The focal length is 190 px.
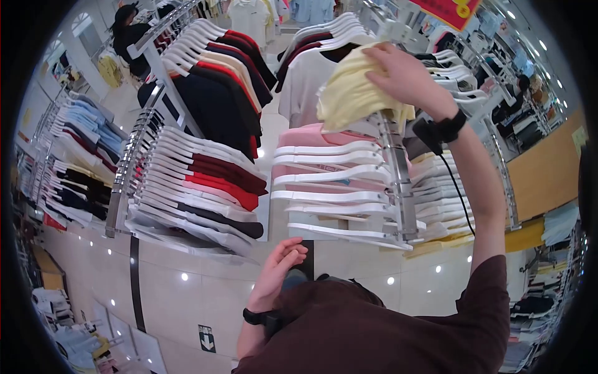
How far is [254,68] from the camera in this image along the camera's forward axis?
52.6 centimetres

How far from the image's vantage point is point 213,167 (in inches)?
19.65

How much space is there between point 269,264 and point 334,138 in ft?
1.276

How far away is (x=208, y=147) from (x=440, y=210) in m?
0.759

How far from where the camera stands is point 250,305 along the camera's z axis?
0.363 meters

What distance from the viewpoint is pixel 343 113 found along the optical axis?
417 mm

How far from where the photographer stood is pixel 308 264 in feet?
4.865

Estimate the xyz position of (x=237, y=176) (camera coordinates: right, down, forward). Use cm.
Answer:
(-19.7, -4.0, 55.9)

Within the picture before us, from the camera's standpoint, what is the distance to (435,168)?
1.842ft

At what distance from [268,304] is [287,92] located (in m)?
0.648

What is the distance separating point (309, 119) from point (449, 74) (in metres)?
0.640

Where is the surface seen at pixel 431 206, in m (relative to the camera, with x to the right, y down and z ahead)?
(0.436, 0.056, 0.540)

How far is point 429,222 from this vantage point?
0.534 m

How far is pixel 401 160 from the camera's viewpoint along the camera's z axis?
0.990 ft

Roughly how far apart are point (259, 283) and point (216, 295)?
1.471 metres

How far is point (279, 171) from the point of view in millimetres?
763

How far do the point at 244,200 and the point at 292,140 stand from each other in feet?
0.826

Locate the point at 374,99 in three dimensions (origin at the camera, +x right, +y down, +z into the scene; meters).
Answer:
(0.144, -0.179, 0.332)
